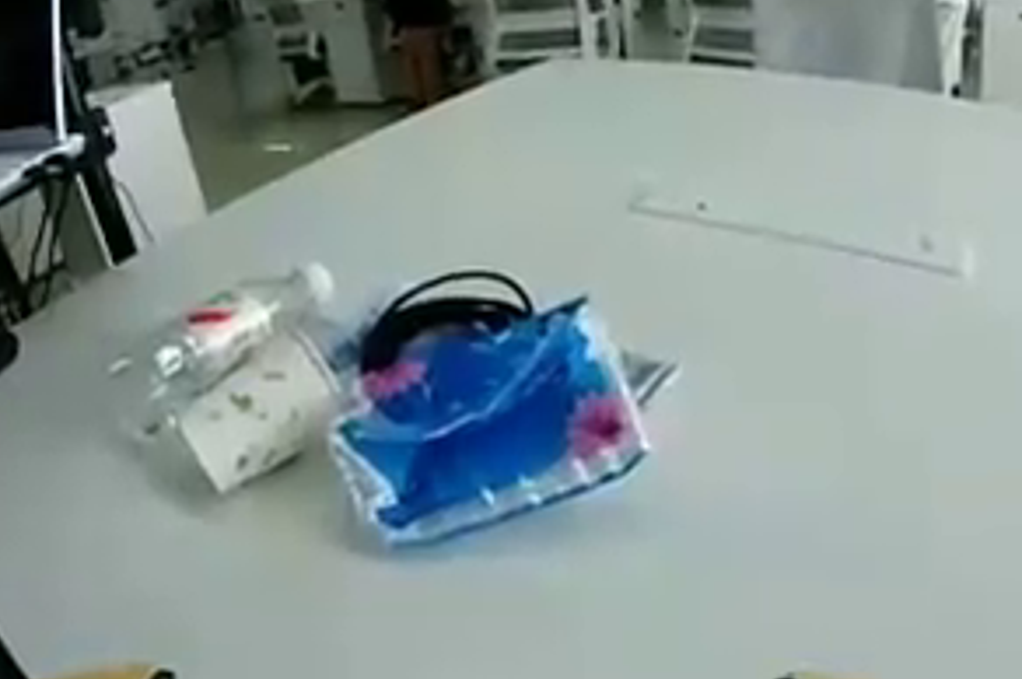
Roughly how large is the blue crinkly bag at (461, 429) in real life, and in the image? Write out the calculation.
Physical size ≈ 14.0 cm
Edge pixels: (340, 470), (622, 376)
Size in the image = √((622 - 340)² + (470 - 376)²) = 297 px
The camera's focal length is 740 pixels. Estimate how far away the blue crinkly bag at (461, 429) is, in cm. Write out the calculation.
Depth = focal length · physical size / size in the image = 740 · 14.0 / 297 = 34.9 cm
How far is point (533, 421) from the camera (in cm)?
33.8
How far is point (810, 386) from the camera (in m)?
0.392
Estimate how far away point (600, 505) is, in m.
0.345
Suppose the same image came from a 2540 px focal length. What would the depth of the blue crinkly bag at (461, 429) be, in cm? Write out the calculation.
Depth = focal length · physical size / size in the image = 2540 · 14.0 / 297 = 119.7 cm
